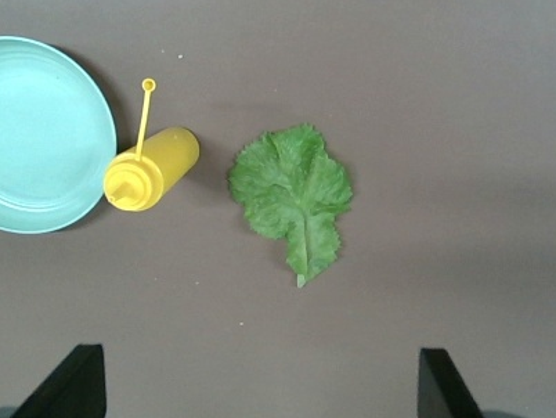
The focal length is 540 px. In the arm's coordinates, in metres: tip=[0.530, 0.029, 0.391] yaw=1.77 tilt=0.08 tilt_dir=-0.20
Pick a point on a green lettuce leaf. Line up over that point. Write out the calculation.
Green lettuce leaf: pixel (296, 188)
Going straight down, the gripper lands at: (299, 154)
Error right in the image ≈ -0.003 m
Error up in the image ≈ -0.036 m
Image right, in the arm's axes = (cos(yaw), sin(yaw)) = (cos(1.77), sin(1.77)) = (-0.198, 0.980)
Image up, in the arm's axes = (-sin(yaw), cos(yaw)) = (-0.980, -0.198)
Move = error right × image right + error up × image up = -0.003 × (-0.198, 0.980) + (-0.036) × (-0.980, -0.198) = (0.036, 0.004) m
Goal = tip + move = (0.530, 0.029) + (0.036, 0.004) = (0.566, 0.033) m
Length of the move = √(0.036² + 0.004²) = 0.036 m
Lined up before moving (within 0.02 m)? 0.036 ≥ 0.02, so no
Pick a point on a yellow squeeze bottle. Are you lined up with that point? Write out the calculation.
Yellow squeeze bottle: pixel (151, 168)
Going straight down, the gripper lands at: (299, 154)
Error right in the image ≈ -0.111 m
Error up in the image ≈ 0.012 m (measured parallel to the ground, though from here the point appears below the landing spot)
Image right, in the arm's axes = (cos(yaw), sin(yaw)) = (cos(1.77), sin(1.77)) = (-0.198, 0.980)
Image up, in the arm's axes = (-sin(yaw), cos(yaw)) = (-0.980, -0.198)
Move = error right × image right + error up × image up = -0.111 × (-0.198, 0.980) + 0.012 × (-0.980, -0.198) = (0.010, -0.111) m
Goal = tip + move = (0.530, 0.029) + (0.010, -0.111) = (0.540, -0.082) m
Length of the move = √(0.010² + (-0.111)²) = 0.111 m
Lined up (within 0.02 m)? 0.111 ≥ 0.02, so no
